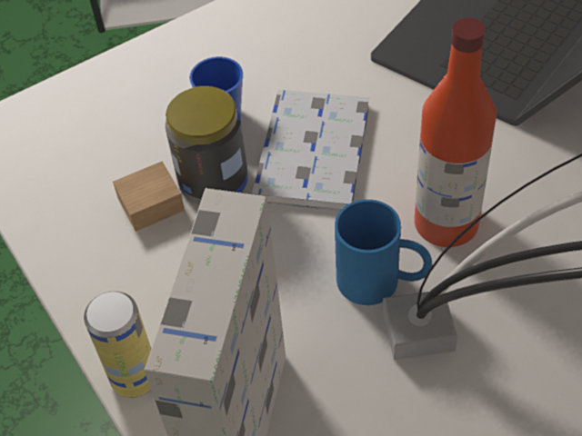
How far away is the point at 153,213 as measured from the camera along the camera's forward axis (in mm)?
1184

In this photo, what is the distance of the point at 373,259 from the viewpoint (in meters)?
1.041

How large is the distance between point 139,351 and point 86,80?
0.495 m

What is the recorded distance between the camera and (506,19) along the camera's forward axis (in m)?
1.360

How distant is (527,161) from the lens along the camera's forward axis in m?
1.225

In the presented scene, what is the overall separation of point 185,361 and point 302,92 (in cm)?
60.5

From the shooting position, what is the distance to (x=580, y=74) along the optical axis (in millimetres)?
1130

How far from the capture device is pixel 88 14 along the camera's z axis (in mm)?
2798

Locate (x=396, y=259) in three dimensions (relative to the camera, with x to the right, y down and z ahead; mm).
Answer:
(114, 44, 1072)

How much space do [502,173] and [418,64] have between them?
0.202m

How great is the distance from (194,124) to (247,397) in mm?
355

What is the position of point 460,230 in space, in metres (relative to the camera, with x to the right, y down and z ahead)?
(0.192, 0.014, 1.129)

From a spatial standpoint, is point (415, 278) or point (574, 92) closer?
point (415, 278)

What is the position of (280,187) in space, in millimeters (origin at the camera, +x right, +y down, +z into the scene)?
(-13, -37, 1201)

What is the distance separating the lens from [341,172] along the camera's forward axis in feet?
3.972

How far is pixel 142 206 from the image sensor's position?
117.2 centimetres

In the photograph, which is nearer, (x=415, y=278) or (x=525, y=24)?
(x=415, y=278)

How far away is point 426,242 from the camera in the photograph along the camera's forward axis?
1.160 metres

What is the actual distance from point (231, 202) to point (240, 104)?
0.431 meters

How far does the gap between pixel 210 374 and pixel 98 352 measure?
0.893 ft
